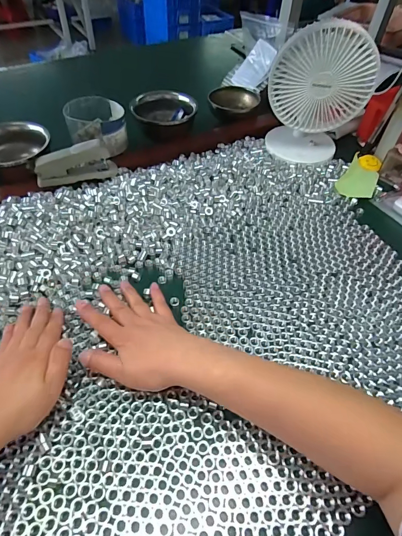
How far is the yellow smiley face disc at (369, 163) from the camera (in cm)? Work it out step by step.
Opposite edges: (358, 162), (381, 162)
Physical size ≈ 4.2 cm
Apparent size = 381 - 358 = 23 px
Focal length ≈ 340 px
Distance = focal length · physical size / apparent size = 340 · 4.2 / 23 = 62.1 cm
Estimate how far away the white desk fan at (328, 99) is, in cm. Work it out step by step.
Opposite edges: (359, 24), (275, 156)
Physical size ≈ 26.8 cm
Apparent size = √((359 - 275)² + (156 - 24)²) = 156 px
Distance = focal length · physical size / apparent size = 340 · 26.8 / 156 = 58.4 cm
